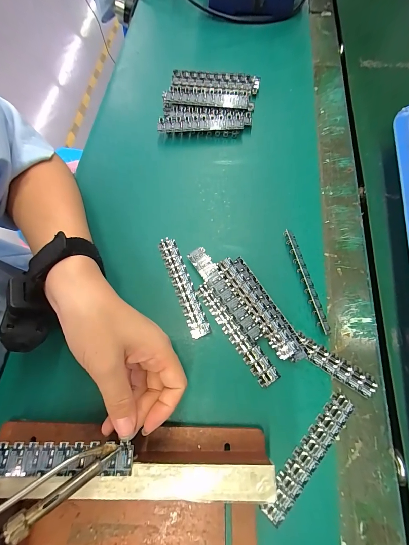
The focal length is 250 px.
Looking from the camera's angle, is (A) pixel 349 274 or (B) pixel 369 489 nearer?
(B) pixel 369 489

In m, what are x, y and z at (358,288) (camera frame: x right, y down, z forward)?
(0.156, 0.016, 0.257)

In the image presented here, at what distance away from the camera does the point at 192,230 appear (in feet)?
0.93

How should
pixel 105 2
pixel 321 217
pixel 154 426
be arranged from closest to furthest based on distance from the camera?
1. pixel 154 426
2. pixel 321 217
3. pixel 105 2

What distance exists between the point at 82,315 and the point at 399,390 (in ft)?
0.91

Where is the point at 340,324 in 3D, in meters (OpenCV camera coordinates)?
(0.131, 0.050, 0.245)

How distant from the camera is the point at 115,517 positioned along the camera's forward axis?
190 mm

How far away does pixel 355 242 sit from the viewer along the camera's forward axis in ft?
0.91

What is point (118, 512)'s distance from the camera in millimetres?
191

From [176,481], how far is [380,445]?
6.57 inches

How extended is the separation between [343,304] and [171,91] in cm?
34.4

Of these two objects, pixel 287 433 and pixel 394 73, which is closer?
pixel 287 433

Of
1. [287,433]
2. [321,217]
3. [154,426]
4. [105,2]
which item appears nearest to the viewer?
[154,426]

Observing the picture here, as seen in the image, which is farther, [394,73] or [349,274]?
[394,73]

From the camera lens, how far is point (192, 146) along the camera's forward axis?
1.102ft

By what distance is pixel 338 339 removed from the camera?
0.24 meters

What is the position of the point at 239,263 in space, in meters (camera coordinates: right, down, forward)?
(0.035, -0.010, 0.254)

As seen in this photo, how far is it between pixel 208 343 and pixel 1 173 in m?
0.23

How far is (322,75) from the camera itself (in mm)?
382

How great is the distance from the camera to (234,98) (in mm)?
334

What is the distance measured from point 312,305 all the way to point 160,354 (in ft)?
0.51

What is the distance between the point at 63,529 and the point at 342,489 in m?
0.21

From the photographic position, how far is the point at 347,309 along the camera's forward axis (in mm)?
250
